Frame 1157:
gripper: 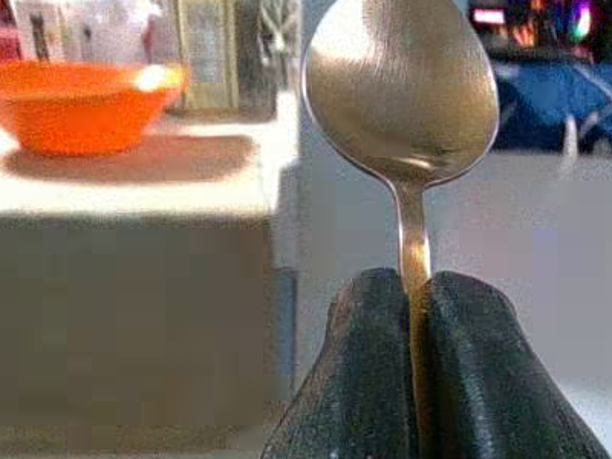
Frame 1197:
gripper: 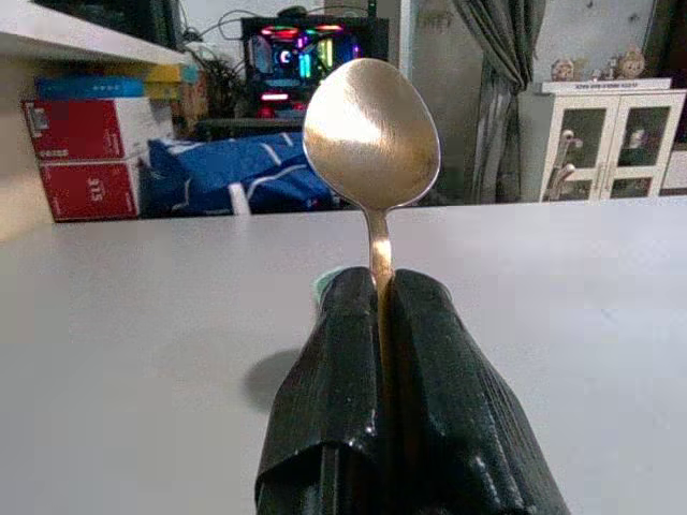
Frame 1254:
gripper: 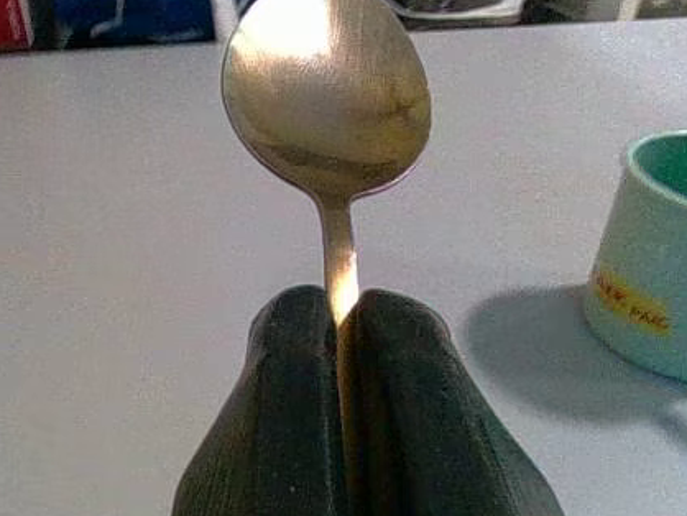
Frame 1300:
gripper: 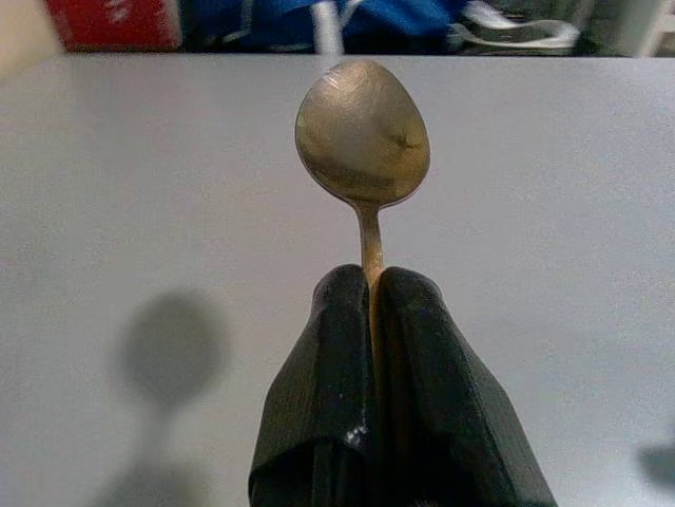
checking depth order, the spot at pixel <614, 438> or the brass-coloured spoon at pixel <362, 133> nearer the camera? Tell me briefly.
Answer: The brass-coloured spoon at pixel <362, 133>, I think.
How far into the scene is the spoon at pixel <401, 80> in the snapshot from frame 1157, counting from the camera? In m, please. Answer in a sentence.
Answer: The camera is 0.132 m from the spoon at pixel <401, 80> in the snapshot from frame 1157.
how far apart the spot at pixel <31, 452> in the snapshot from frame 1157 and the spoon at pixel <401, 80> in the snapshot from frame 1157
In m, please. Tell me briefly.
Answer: I get 0.418 m.
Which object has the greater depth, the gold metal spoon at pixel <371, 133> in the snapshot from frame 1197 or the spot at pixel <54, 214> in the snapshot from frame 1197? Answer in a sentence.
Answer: I'd go with the spot at pixel <54, 214> in the snapshot from frame 1197.
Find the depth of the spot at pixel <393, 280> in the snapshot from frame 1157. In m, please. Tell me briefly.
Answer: Around 0.097 m.
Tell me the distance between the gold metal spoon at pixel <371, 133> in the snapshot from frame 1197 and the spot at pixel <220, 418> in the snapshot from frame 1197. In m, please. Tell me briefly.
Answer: 0.268 m or so.
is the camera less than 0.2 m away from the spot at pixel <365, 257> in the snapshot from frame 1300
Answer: Yes
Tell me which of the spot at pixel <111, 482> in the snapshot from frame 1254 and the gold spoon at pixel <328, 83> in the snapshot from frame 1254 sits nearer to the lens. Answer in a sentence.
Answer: The gold spoon at pixel <328, 83> in the snapshot from frame 1254 sits closer.
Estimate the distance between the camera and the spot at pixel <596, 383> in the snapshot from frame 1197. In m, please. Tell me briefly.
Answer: 0.350 m from the camera.
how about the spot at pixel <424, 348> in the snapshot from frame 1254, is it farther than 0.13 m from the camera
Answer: No
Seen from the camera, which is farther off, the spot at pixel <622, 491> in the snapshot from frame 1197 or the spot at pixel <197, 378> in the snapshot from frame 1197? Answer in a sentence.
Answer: That would be the spot at pixel <197, 378> in the snapshot from frame 1197.
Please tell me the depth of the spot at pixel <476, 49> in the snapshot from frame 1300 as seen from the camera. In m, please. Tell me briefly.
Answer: 0.590 m or so.
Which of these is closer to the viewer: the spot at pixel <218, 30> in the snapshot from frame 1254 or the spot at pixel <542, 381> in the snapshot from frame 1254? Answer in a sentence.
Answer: The spot at pixel <542, 381> in the snapshot from frame 1254 is nearer.
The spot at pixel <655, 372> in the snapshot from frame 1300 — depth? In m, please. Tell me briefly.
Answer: Looks like 0.188 m.
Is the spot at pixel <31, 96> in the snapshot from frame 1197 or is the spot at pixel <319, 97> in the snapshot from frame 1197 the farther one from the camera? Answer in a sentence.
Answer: It's the spot at pixel <31, 96> in the snapshot from frame 1197.
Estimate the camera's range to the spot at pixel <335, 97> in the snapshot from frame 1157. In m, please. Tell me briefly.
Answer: Depth: 0.134 m.
